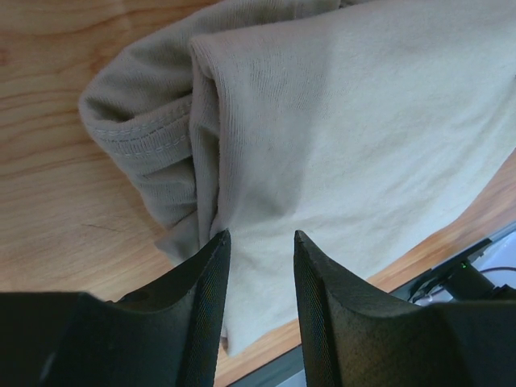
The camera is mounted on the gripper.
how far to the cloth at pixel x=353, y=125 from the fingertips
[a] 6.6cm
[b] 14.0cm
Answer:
[a]
